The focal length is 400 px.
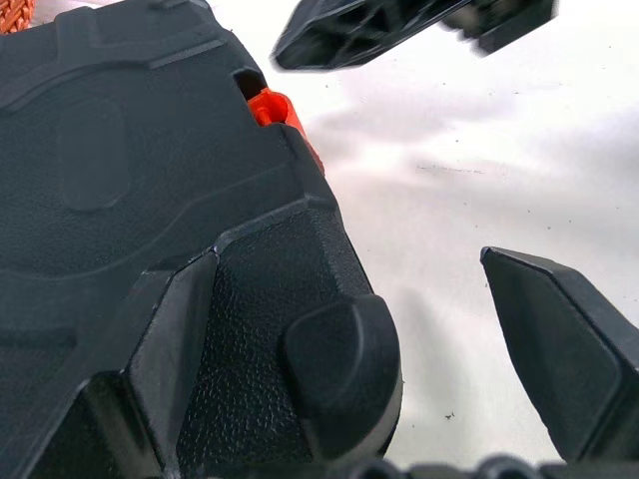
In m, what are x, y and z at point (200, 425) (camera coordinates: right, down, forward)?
(-0.025, 0.040, 0.084)

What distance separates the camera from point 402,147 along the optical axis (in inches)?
8.07

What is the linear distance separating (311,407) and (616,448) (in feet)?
0.17

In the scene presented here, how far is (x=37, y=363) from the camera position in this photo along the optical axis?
0.10 meters

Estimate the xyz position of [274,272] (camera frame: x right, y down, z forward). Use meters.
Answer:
(-0.012, 0.008, 0.103)

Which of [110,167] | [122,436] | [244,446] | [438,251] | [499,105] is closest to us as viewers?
[122,436]

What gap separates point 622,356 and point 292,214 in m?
0.08

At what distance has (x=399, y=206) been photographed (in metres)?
0.18

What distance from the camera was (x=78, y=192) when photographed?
125 millimetres

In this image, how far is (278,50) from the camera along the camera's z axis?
0.416 ft

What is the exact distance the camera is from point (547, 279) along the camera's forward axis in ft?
0.25

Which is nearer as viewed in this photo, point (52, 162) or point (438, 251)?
point (52, 162)

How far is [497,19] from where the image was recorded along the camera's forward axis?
0.14 metres

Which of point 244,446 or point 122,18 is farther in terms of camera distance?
point 122,18

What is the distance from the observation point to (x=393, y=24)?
12.5cm

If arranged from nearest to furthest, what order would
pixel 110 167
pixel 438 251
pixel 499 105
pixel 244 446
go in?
pixel 244 446
pixel 110 167
pixel 438 251
pixel 499 105

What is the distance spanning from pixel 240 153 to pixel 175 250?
0.131 ft

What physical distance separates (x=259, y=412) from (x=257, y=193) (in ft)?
0.20

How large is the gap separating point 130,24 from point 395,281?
171 millimetres

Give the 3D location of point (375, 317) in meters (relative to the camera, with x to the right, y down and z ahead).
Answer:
(0.013, 0.018, 0.092)

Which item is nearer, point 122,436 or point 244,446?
point 122,436

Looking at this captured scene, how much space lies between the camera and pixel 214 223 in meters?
0.11

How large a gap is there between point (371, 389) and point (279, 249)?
0.144 ft
